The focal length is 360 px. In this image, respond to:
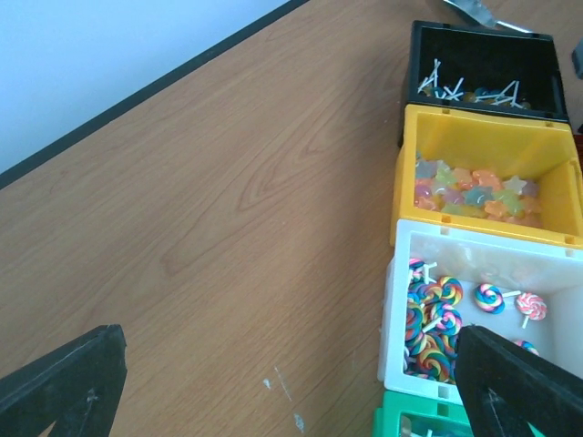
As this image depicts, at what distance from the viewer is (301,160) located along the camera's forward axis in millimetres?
390

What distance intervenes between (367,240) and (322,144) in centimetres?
12.4

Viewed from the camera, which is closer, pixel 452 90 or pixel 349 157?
pixel 349 157

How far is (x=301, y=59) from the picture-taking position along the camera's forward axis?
46.2 centimetres

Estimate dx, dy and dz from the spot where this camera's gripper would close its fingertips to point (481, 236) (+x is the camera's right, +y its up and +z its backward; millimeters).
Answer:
(143, 23, -168)

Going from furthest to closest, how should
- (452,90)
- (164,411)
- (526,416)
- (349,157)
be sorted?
(452,90)
(349,157)
(164,411)
(526,416)

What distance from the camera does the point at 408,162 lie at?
29.6 cm

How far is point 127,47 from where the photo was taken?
1.362 ft

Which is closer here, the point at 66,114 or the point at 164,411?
the point at 164,411

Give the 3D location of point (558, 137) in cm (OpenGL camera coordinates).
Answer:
(24.0, 7.4, -31.3)

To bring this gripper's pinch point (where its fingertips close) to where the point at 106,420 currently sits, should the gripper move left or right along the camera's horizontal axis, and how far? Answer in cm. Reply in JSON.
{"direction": "left", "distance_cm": 4.5}

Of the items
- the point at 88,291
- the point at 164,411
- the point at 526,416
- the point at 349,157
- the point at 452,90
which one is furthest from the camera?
the point at 452,90

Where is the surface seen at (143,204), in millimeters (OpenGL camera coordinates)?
(-150, 17, -368)

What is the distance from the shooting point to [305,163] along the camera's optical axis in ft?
1.275

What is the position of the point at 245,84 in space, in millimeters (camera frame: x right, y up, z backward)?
(-53, 170, -444)

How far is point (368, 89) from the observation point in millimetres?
437

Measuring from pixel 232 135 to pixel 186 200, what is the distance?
0.315ft

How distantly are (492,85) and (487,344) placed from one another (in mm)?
431

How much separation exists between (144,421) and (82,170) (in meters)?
0.265

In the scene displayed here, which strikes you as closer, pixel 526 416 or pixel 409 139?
pixel 526 416

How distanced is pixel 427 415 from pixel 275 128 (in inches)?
12.40

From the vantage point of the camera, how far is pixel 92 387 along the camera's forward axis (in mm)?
81

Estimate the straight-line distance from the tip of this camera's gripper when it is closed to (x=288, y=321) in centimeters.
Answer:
22.4

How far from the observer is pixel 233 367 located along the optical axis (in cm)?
29.7

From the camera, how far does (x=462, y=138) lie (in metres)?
0.337

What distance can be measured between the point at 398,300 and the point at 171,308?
0.646 feet

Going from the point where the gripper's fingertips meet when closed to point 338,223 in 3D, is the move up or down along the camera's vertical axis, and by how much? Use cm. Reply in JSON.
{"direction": "up", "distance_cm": 3.1}
